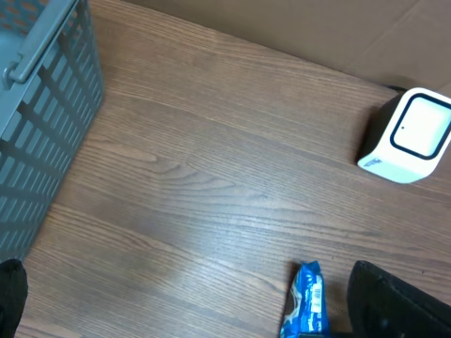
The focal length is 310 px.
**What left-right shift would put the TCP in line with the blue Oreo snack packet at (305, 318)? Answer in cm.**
Just about 17.0 cm to the right.

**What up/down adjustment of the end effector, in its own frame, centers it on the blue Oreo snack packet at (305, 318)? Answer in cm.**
The gripper should go 29.7 cm down.

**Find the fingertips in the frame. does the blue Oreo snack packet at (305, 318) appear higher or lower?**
The blue Oreo snack packet at (305, 318) is lower in the frame.

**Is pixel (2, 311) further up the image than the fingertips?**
No.

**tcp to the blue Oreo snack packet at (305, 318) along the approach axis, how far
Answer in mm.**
Looks like 216 mm.

